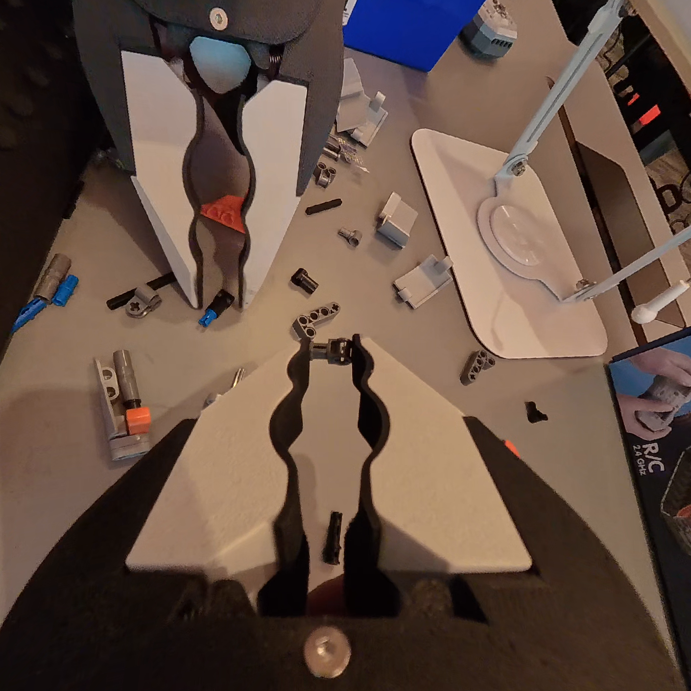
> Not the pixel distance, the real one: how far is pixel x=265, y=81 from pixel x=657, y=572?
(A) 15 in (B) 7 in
(A) 15 in
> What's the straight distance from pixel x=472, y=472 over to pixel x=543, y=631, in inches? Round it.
1 in
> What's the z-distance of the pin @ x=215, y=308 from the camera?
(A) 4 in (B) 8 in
(B) 8 in
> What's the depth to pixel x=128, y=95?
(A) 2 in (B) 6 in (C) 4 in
(B) 6 in
